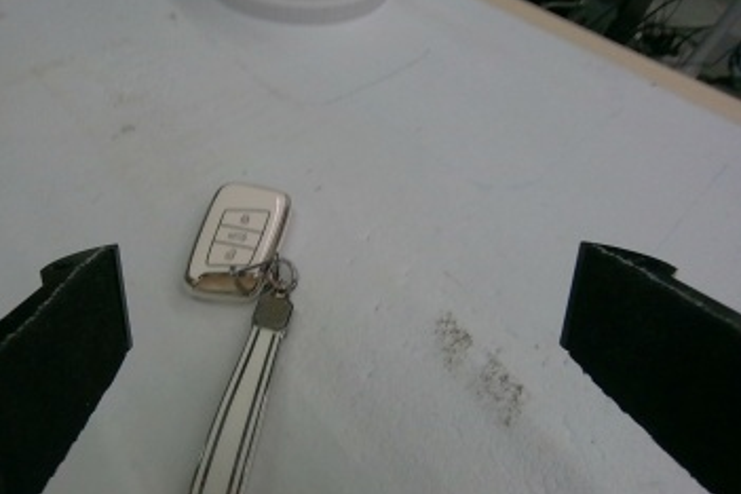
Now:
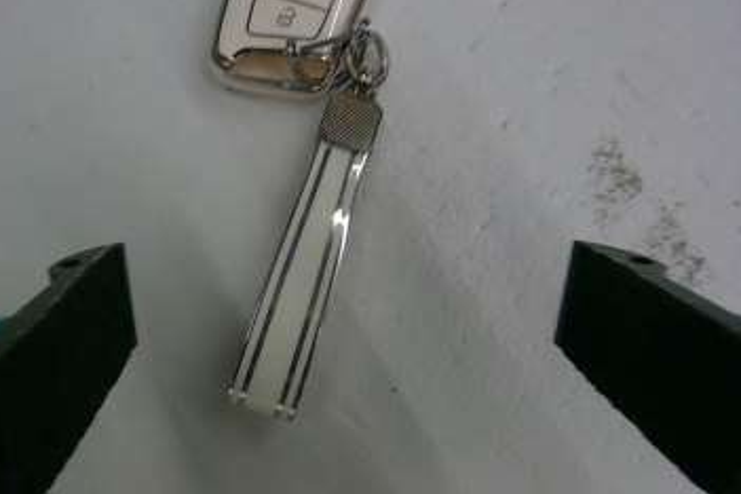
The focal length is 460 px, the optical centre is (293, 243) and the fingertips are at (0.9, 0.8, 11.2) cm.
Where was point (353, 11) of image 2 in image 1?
[272, 248]
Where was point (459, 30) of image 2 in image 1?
[341, 254]
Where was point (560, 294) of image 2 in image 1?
[428, 418]
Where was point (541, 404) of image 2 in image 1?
out of view
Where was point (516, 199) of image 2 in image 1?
[389, 355]
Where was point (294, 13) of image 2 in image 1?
[235, 252]
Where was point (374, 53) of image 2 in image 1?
[287, 271]
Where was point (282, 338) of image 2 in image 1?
[224, 457]
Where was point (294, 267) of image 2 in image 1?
[234, 403]
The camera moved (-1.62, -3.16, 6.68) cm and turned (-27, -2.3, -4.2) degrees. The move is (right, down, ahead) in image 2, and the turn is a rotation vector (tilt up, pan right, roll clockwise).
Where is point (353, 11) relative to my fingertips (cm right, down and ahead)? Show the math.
Same point in image 1: (272, 248)
Lens distortion: small
With the camera's turn undone = (272, 248) rotated by (27, 2.3, 4.2) degrees = (298, 14)
Parallax in x = 298 - 353 = -55 px
Pixels from centre = 298 - 293 = 5 px
Depth = (focal length * move right - pixels from centre * move ahead) / parallax = (460 * (-1.62) - 5 * 6.68) / (-55) = (-745.2 - 33.4) / (-55) = -778.6 / (-55) = 14.2 cm
Right of the camera = (x - centre x) * depth / focal length = (353 - 293) * 14.2 / 460 = 1.9 cm
Down from the camera = (y - centre y) * depth / focal length = (11 - 243) * 14.2 / 460 = -7.2 cm
From the fingertips = (right, down, depth) - fingertips = (1.9, -7.2, 14.2) - (0.9, 0.8, 11.2) = (1.0, -8.0, 3.0) cm
Would closing now pinch that exact spot? no
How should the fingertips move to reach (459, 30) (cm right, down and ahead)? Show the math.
Same point in image 1: (341, 254)
Lens distortion: small
With the camera's turn undone = (341, 254) rotated by (27, 2.3, 4.2) degrees = (374, 27)
Parallax in x = 374 - 459 = -85 px
Pixels from centre = 374 - 293 = 81 px
Depth = (focal length * move right - pixels from centre * move ahead) / parallax = (460 * (-1.62) - 81 * 6.68) / (-85) = (-745.2 - 541.08) / (-85) = -1286.28 / (-85) = 15.1 cm
Right of the camera = (x - centre x) * depth / focal length = (459 - 293) * 15.1 / 460 = 5.4 cm
Down from the camera = (y - centre y) * depth / focal length = (30 - 243) * 15.1 / 460 = -7.0 cm
From the fingertips = (right, down, depth) - fingertips = (5.4, -7.0, 15.1) - (0.9, 0.8, 11.2) = (4.5, -7.8, 3.9) cm
Would closing now pinch that exact spot? no
